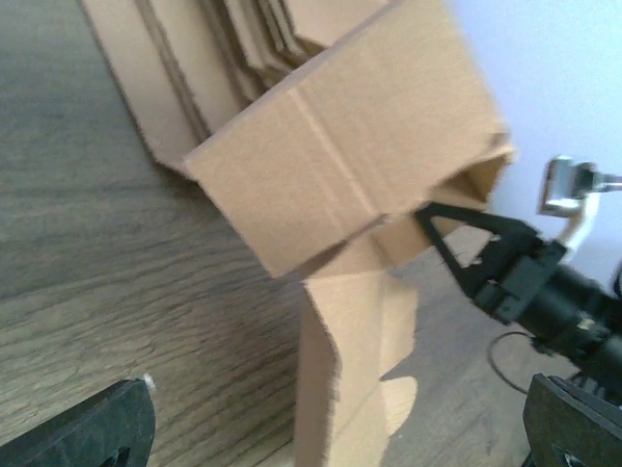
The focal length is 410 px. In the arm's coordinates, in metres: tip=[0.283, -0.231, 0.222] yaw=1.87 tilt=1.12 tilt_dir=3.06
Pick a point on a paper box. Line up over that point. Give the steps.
Paper box: at (386, 125)
Where the gripper would land: (121, 463)
Gap right in the picture ~ 0.002 m
Gap up in the picture ~ 0.074 m
Picture right, in the arm's axes = (cos(yaw), sin(yaw)) = (cos(1.87), sin(1.87)) = (-0.295, 0.956)
Picture up, in the arm's axes = (-sin(yaw), cos(yaw)) = (-0.956, -0.295)
Move = gap right * picture right + gap up * picture up = 0.002 * (-0.295, 0.956) + 0.074 * (-0.956, -0.295) = (-0.071, -0.020) m
Goal = tip + move = (0.283, -0.231) + (-0.071, -0.020) = (0.212, -0.251) m
Distance to move = sqrt((-0.071)**2 + (-0.020)**2) = 0.074 m
Lined up before moving (within 0.02 m)? 0.074 >= 0.02, so no
